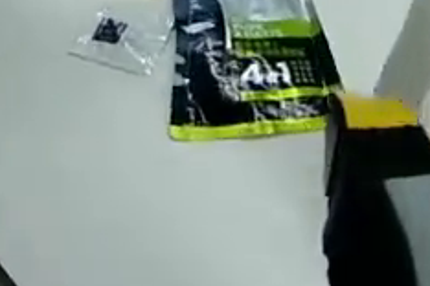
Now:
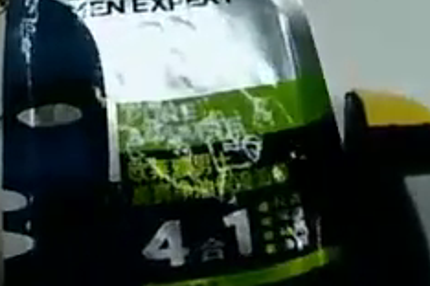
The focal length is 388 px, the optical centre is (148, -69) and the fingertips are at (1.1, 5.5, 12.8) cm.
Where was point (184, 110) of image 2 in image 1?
[259, 25]
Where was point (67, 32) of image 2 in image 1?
out of view
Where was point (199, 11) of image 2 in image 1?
out of view
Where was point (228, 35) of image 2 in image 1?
[277, 2]
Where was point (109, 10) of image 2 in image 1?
out of view
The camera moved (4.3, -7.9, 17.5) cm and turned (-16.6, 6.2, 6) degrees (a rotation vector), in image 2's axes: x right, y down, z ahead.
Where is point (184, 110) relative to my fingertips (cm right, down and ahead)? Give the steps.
Match in image 1: (259, 25)
Lens distortion: significant, but it mostly cancels in the depth
With the camera's turn undone = (259, 25) rotated by (16.6, -6.2, -6) degrees = (216, -99)
Disparity in y = -99 - 110 = -209 px
Pixels from centre = -99 - (-69) = -30 px
Depth = (focal length * move down - pixels from centre * move ahead) / disparity = (388 * (-7.9) - (-30) * 17.5) / (-209) = (-3065.2 - (-525)) / (-209) = -2540.2 / (-209) = 12.2 cm
Right of the camera ~ 1.2 cm
Down from the camera ~ 6.1 cm
Offset = (right, down, depth) - fingertips = (1.2, 6.1, 12.2) - (1.1, 5.5, 12.8) = (0.1, 0.6, -0.6) cm
Would the fingertips close on that exact spot? yes
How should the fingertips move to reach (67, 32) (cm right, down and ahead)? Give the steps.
Match in image 1: out of view, so can't triangulate
Depth ~ 14.2 cm
Right of the camera ~ -3.1 cm
Down from the camera ~ 3.9 cm
Offset = (right, down, depth) - fingertips = (-3.1, 3.9, 14.2) - (1.1, 5.5, 12.8) = (-4.2, -1.6, 1.4) cm
Would the fingertips close on that exact spot? maybe
